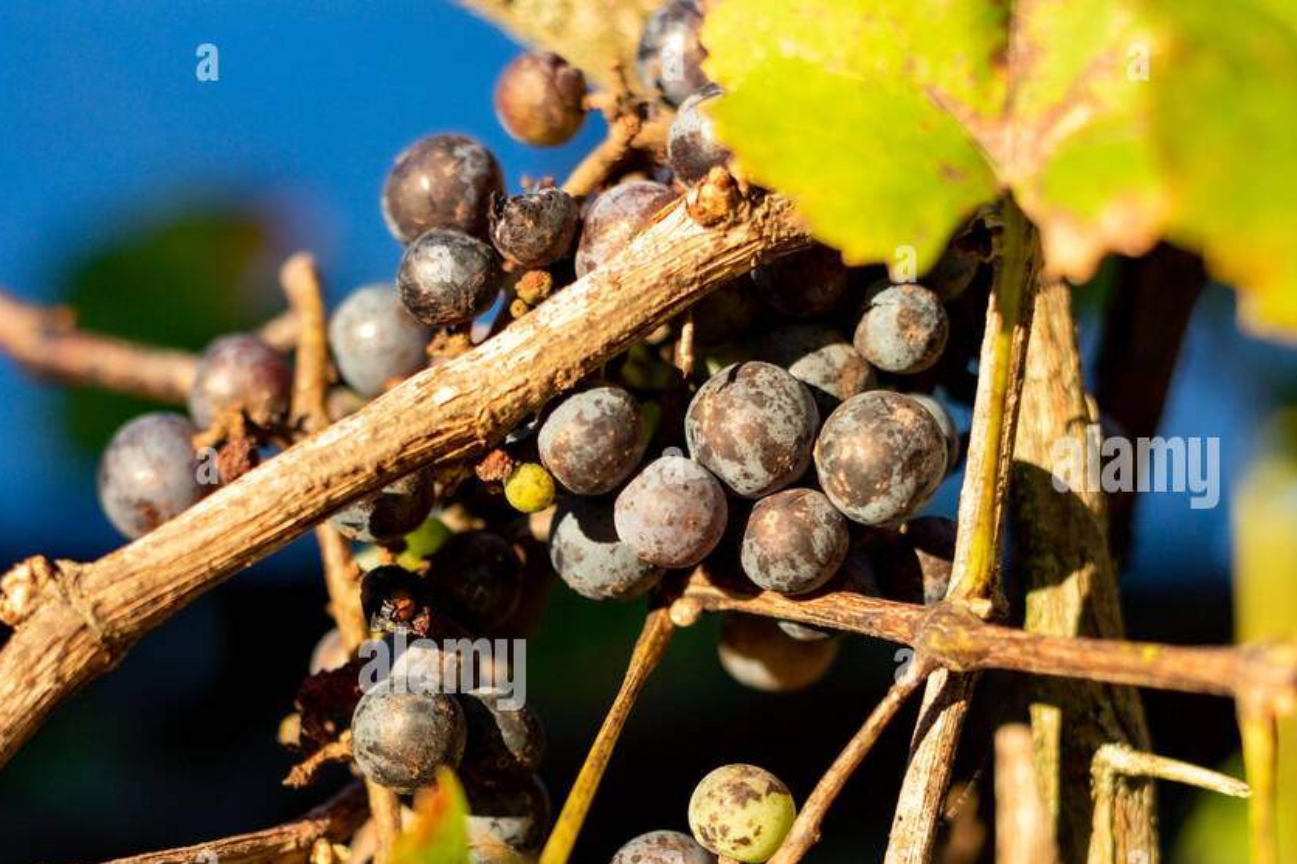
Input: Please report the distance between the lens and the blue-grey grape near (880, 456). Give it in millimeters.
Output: The blue-grey grape near (880, 456) sits 241 mm from the camera.
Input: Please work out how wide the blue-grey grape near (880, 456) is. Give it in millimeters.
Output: Side to side, the width of the blue-grey grape near (880, 456) is about 13 mm.
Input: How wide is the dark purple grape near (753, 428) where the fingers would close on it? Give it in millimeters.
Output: Side to side, the width of the dark purple grape near (753, 428) is about 13 mm.
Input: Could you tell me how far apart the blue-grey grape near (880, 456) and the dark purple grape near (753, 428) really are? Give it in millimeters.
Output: As the crow flies, the blue-grey grape near (880, 456) to the dark purple grape near (753, 428) is 13 mm.
